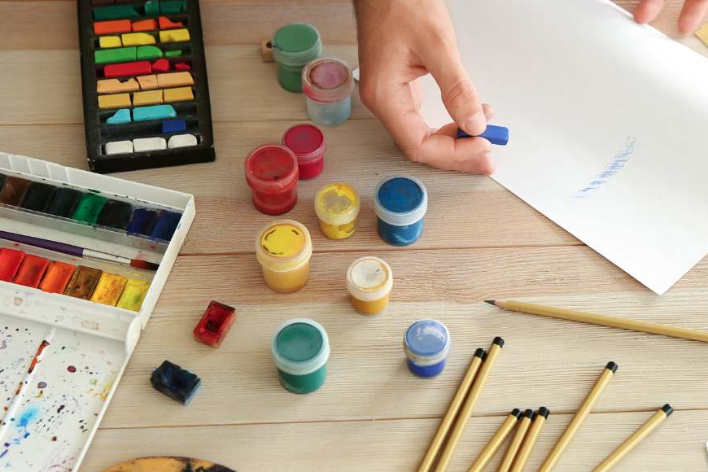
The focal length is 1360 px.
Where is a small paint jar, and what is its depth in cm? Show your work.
Location: (301, 354)
Endpoints: (299, 318), (303, 393)
Size in pixels = √((303 − 299)² + (393 − 318)²) = 75 px
Physical size ≈ 4.6 cm
Depth = focal length × physical size / size in pixels = 1360 × 4.6 / 75 = 83.4 cm
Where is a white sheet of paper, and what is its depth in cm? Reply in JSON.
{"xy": [611, 116], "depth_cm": 97.7}
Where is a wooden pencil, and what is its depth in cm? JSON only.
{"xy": [616, 321], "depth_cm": 88.8}
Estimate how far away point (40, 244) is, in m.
0.883
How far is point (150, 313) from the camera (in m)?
0.868
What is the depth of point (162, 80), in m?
0.957
